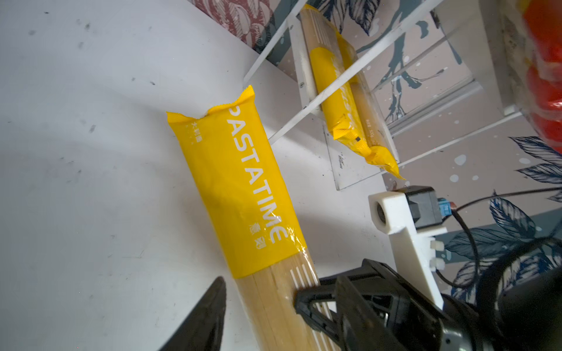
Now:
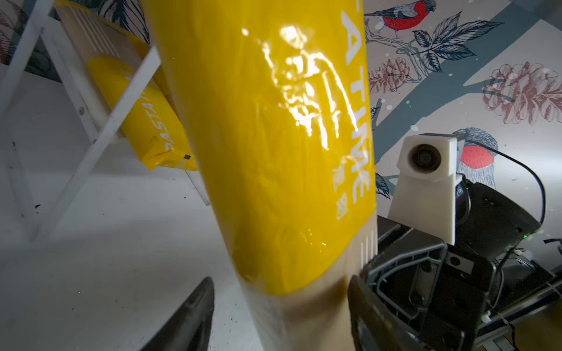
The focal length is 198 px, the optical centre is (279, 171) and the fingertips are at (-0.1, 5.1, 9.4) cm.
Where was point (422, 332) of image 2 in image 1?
out of view
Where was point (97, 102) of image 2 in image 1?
[310, 81]
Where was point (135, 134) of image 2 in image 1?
[330, 110]
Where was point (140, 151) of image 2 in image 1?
[330, 124]
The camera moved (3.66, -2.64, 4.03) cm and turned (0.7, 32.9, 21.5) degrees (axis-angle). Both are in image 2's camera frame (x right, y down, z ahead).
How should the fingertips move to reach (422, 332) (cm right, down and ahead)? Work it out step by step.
Match in image 1: out of view, so can't triangulate
Depth by eye ≈ 14.0 cm
Right of the camera ≈ 10.1 cm
Down from the camera ≈ 10.7 cm
Offset = (right, down, depth) - fingertips = (10.1, 10.7, 14.0) - (-0.1, 5.1, 9.4) = (10.2, 5.6, 4.6) cm
Is that point where the fingertips would close? no
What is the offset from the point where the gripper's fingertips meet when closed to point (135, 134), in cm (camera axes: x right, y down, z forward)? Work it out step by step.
Match in image 1: (330, 110)
Lens distortion: small
With the camera's turn undone = (330, 110) rotated by (-0.7, -32.9, -21.5) degrees = (188, 117)
Parallax in x = 188 - 135 = 53 px
Pixels from centre = 188 - 279 = -91 px
Depth = (focal length * move right - pixels from centre * move ahead) / parallax = (198 * 3.66 - (-91) * 4.03) / 53 = (724.68 - (-366.73)) / 53 = 1091.41 / 53 = 20.6 cm
Right of the camera ≈ -15.1 cm
Down from the camera ≈ -3.6 cm
Offset = (right, down, depth) - fingertips = (-15.1, -3.6, 20.6) - (-0.1, 5.1, 9.4) = (-15.0, -8.7, 11.2) cm
Is that point where the fingertips would close? no
